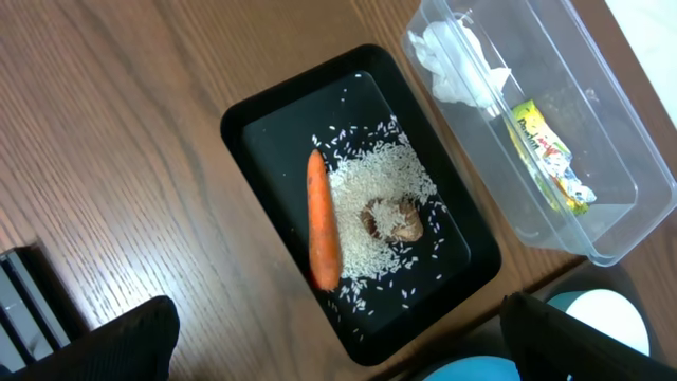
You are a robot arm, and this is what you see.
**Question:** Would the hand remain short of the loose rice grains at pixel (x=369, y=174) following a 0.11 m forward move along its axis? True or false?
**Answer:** true

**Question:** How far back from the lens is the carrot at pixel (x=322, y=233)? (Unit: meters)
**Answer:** 0.327

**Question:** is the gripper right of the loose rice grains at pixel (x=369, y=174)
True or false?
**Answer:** false

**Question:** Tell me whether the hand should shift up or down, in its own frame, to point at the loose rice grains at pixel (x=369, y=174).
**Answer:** down

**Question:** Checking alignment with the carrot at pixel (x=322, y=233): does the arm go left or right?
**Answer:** left

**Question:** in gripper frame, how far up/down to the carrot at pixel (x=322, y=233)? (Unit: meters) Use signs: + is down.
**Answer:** 0.107

